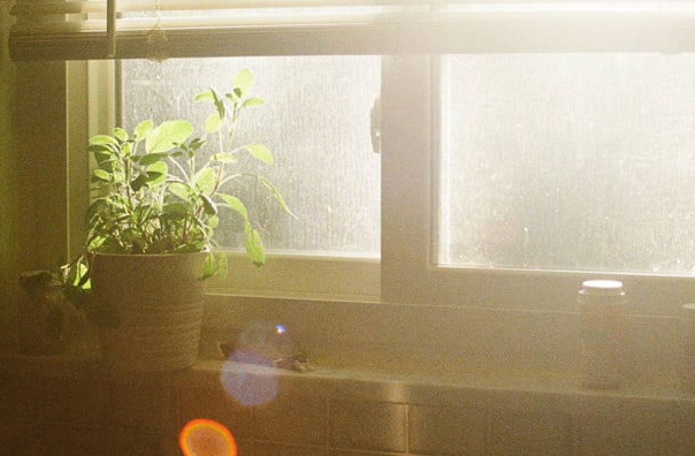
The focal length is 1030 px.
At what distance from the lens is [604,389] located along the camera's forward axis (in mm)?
1364

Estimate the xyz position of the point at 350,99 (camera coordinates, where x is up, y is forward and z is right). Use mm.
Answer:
(201, 1614, 4)

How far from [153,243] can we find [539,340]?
0.58 meters

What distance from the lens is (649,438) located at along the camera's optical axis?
1.36 m

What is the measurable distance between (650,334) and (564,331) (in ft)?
0.38

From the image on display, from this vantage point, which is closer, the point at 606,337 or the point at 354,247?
the point at 606,337

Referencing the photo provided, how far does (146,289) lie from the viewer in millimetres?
1457

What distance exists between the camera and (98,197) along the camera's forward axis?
1.68 metres

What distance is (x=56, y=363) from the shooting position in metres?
1.54

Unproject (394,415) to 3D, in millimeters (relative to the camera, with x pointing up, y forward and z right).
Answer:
(-265, 1448, 66)

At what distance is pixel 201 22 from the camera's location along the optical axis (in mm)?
1539

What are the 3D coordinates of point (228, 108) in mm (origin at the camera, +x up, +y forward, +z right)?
(192, 1651, -192)

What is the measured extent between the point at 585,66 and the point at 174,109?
0.66 m

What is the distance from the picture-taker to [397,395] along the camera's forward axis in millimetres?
1422

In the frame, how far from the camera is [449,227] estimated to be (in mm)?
1568

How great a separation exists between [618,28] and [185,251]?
2.25 ft

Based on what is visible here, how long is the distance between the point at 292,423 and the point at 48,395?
404mm

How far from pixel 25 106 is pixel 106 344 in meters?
0.44

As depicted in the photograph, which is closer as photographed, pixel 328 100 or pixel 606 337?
pixel 606 337

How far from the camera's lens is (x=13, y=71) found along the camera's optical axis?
1.65 meters
